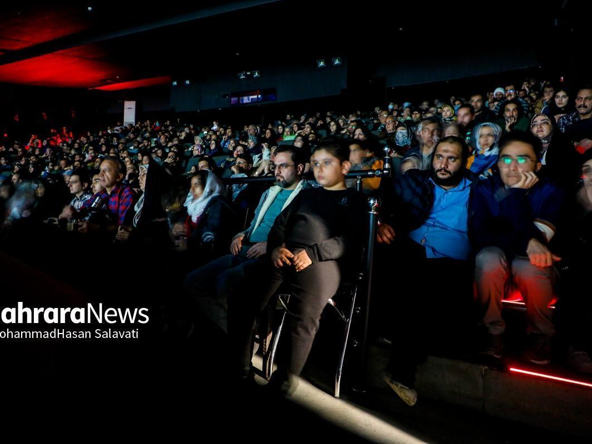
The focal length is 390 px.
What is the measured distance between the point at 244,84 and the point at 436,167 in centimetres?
1479

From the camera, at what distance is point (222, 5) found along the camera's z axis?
10321mm

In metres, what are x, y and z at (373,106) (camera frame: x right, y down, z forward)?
(2.79, -4.15, 14.13)

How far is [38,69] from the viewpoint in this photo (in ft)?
52.0

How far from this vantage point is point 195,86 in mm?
17054

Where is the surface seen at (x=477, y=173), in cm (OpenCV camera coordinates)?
(149, -40, 323)

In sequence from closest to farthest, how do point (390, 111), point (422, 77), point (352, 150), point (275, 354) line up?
point (275, 354) < point (352, 150) < point (390, 111) < point (422, 77)

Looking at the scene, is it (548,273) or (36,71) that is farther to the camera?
(36,71)

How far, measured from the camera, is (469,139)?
4.55 metres

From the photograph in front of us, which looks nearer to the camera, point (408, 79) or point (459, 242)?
point (459, 242)

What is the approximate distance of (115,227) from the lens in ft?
11.7

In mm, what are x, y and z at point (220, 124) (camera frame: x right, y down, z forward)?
(-3086, -3977, 15920)

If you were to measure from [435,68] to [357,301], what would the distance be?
1269 cm

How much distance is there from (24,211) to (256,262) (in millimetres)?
3625

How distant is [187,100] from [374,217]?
55.8 feet

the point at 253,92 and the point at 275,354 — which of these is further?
the point at 253,92

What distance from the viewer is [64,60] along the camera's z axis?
1478cm

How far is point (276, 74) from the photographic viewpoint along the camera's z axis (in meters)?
15.2

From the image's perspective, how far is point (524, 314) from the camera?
221cm

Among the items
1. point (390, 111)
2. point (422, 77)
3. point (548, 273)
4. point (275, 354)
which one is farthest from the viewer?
point (422, 77)

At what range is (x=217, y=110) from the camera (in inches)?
648

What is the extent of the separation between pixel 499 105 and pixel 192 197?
5.72 meters

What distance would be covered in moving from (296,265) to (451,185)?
1.10m
